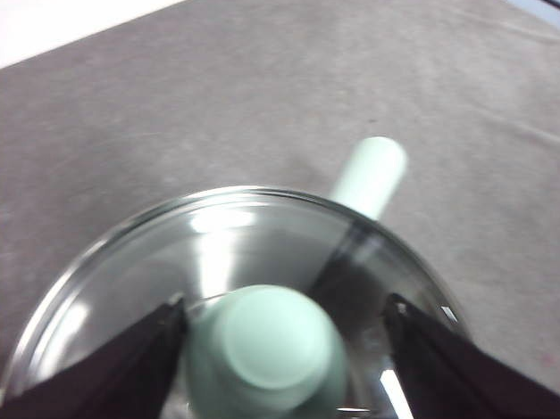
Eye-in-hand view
Input: The green knob at x=266, y=349 is how far from the camera?
Output: 10.1 centimetres
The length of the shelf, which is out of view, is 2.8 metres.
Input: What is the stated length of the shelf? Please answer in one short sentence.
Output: The stated length of the shelf is 2.8 metres.
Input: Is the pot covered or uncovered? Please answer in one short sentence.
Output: The pot is covered with a lid.
Input: Estimate, in the real 3D scene, the distance from the green knob at x=266, y=349 to the spot at pixel x=23, y=360.
Output: 8.6 centimetres
Input: what is distance of the spot at pixel x=503, y=28 to the camera
Output: 55.0 centimetres
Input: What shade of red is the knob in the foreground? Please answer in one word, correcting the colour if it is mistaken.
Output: Green
Input: Estimate how far the spot at pixel x=431, y=56 lies from the spot at pixel x=356, y=202 in the physical scene.
Output: 36.5 centimetres
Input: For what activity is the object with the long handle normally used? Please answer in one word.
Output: Cooking
